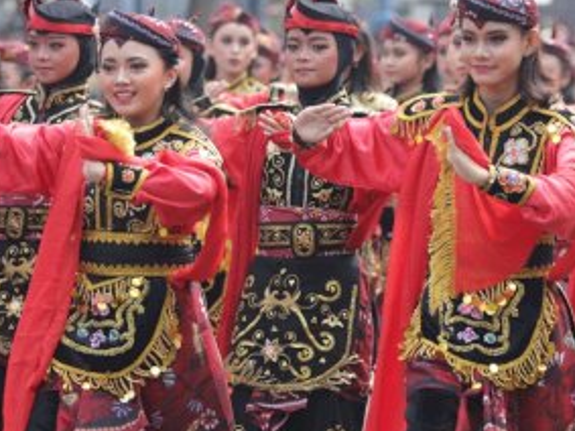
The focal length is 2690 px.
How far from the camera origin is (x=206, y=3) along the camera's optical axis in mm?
26669

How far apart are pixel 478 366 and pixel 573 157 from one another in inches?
24.3

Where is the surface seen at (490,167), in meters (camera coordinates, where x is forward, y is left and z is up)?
(6.86, -0.52, 0.12)

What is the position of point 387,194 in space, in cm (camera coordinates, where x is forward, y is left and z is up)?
(839, -31, 7)

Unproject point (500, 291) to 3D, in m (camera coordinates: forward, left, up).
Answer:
(7.21, -0.57, -0.20)

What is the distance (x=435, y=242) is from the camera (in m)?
7.24

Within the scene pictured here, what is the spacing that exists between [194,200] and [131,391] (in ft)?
1.79

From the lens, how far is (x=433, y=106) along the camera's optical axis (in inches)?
291

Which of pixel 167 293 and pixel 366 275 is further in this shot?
pixel 366 275

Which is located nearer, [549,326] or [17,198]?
[549,326]

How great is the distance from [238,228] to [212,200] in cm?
142

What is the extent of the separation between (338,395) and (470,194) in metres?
1.80

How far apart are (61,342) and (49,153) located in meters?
0.51

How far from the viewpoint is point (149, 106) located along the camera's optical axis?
24.4ft

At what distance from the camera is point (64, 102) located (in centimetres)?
863

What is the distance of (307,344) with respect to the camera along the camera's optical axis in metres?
8.66

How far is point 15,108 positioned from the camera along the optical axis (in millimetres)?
8969

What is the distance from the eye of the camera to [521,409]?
7232mm

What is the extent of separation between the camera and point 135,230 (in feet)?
24.0

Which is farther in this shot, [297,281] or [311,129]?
[297,281]

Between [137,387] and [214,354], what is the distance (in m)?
0.31
